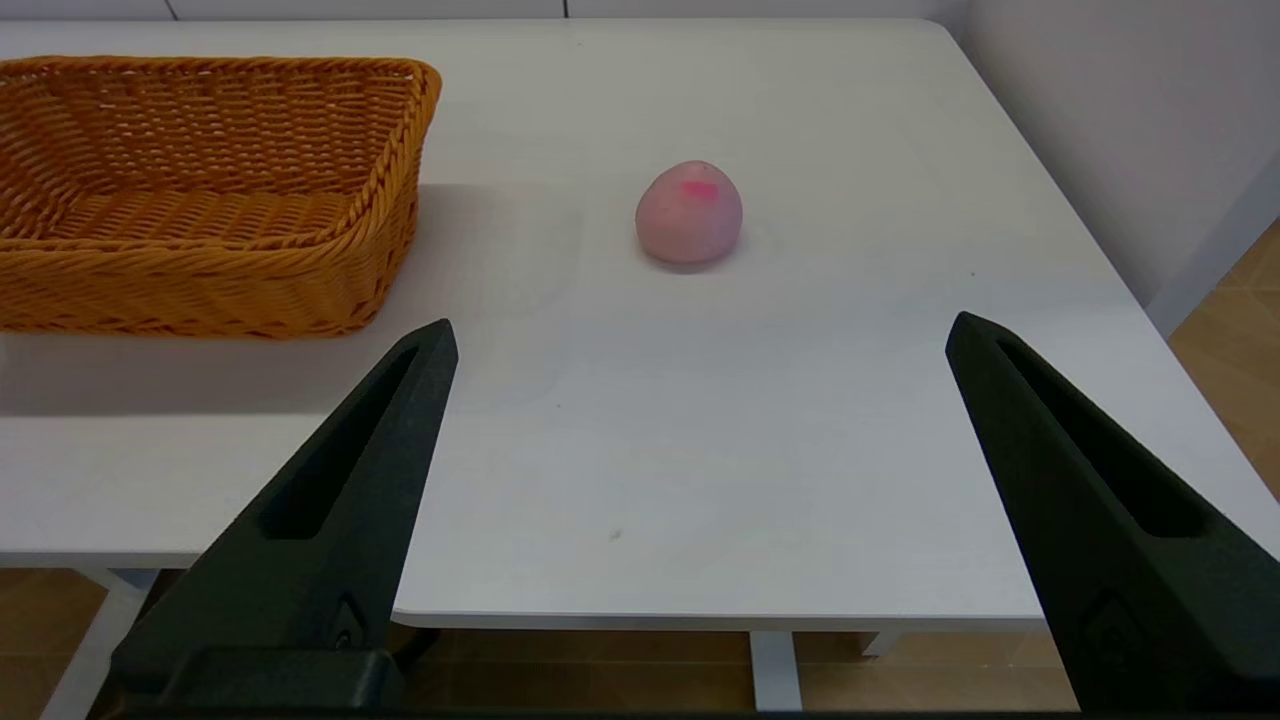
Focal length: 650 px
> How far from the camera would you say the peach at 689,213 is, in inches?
14.1
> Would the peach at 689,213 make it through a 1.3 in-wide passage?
No
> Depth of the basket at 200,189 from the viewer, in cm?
43.1
